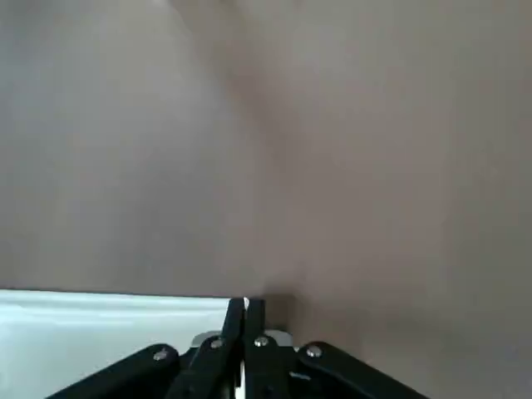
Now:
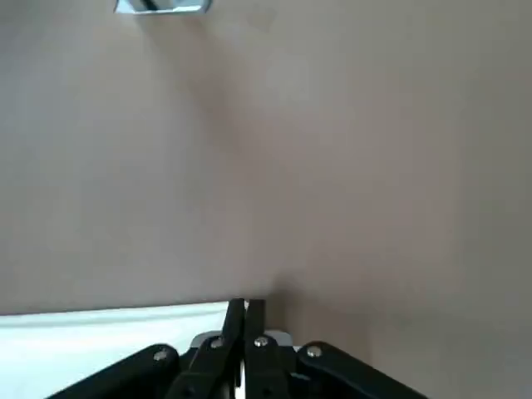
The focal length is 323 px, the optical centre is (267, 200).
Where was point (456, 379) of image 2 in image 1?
[504, 365]
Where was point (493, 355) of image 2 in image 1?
out of view
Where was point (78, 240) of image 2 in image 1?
[99, 216]
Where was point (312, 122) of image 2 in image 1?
[347, 98]
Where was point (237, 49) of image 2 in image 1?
[267, 22]
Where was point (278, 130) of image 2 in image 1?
[311, 105]
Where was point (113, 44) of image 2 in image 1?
[136, 16]
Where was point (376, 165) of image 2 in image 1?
[416, 143]
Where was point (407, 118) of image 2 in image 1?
[450, 94]
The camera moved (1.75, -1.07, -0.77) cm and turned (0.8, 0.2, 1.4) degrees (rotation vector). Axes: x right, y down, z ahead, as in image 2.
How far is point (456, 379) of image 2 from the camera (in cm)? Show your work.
In image 1: (504, 365)
Lens distortion: small
Corrected for the turn = (504, 365) rotated by (-0.8, -0.2, -1.4) degrees = (508, 364)
Parallax in x = 508 - 456 = 52 px
Pixels from centre = 508 - 267 = 241 px
Depth = (focal length * move right - pixels from centre * move ahead) / parallax = (323 * 1.75 - 241 * (-0.77)) / 52 = (565.25 - (-185.57)) / 52 = 750.82 / 52 = 14.4 cm
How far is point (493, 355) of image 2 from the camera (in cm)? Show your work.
In image 1: out of view, so can't triangulate
Depth ≈ 14.5 cm
